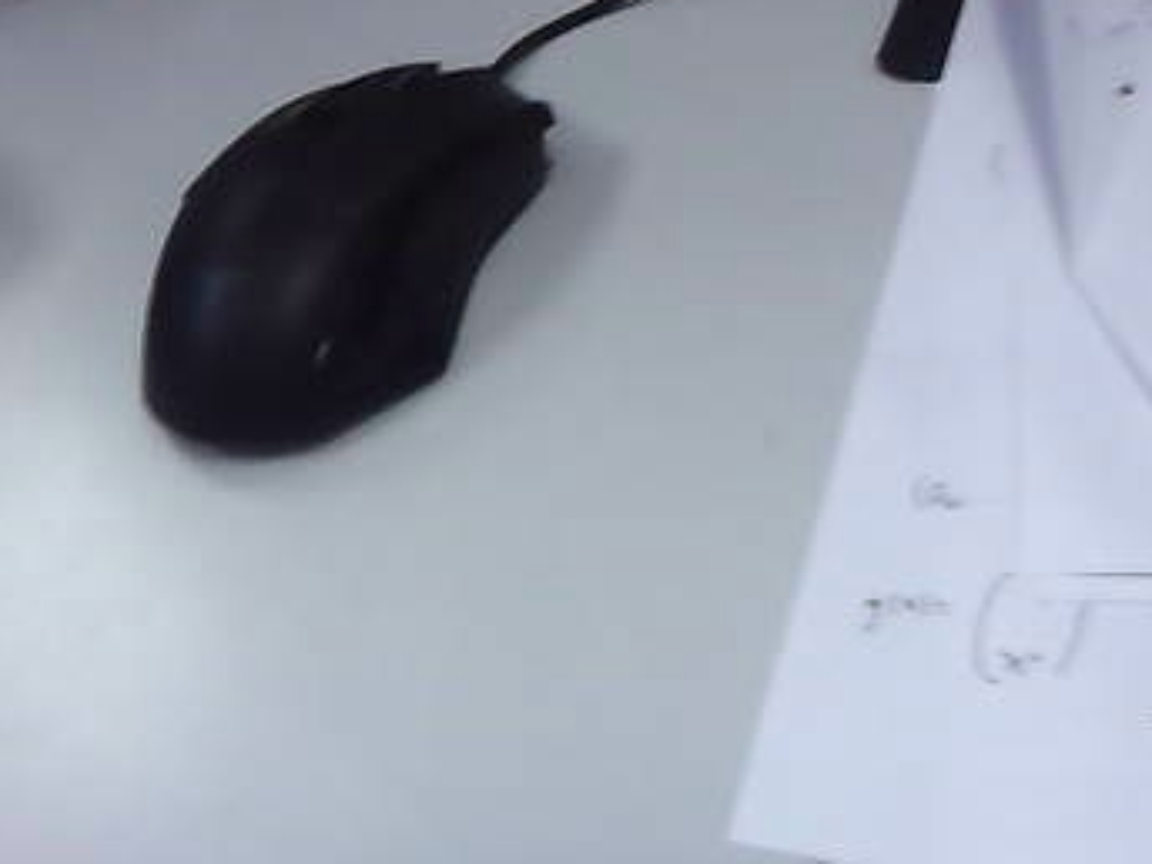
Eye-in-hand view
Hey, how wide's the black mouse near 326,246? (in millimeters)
approximately 62 mm
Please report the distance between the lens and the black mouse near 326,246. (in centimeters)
approximately 29.7 cm
